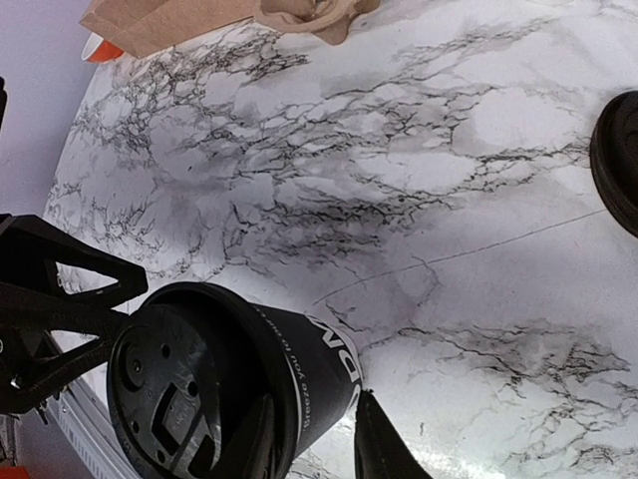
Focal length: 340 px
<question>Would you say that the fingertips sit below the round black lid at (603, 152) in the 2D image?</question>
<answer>Yes.</answer>
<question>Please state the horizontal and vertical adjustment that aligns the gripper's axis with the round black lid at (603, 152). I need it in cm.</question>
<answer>Go 15.2 cm to the right and 7.0 cm up.</answer>
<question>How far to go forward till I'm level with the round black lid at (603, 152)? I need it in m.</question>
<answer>Approximately 0.074 m.</answer>
